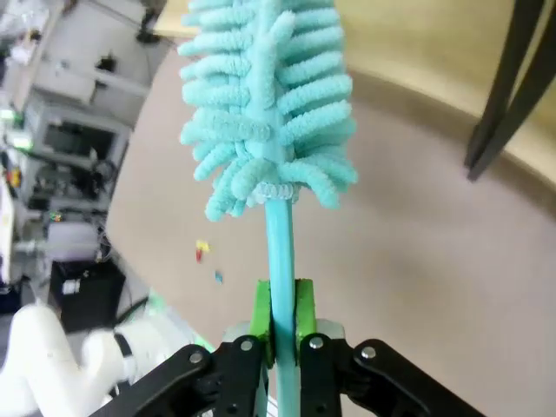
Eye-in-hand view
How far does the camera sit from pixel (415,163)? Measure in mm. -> About 347 mm.
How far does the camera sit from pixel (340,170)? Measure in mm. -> About 108 mm.
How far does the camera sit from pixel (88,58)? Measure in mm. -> About 2110 mm.
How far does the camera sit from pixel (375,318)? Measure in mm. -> About 364 mm.
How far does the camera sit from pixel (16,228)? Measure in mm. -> About 1513 mm.
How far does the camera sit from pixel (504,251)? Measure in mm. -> About 292 mm.
